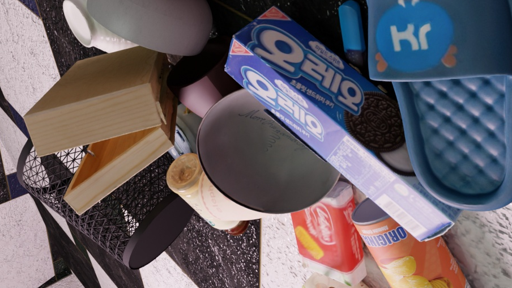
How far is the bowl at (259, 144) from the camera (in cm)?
53.9
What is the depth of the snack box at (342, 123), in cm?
43.8
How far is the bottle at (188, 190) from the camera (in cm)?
72.1
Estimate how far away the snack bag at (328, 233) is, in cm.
57.4
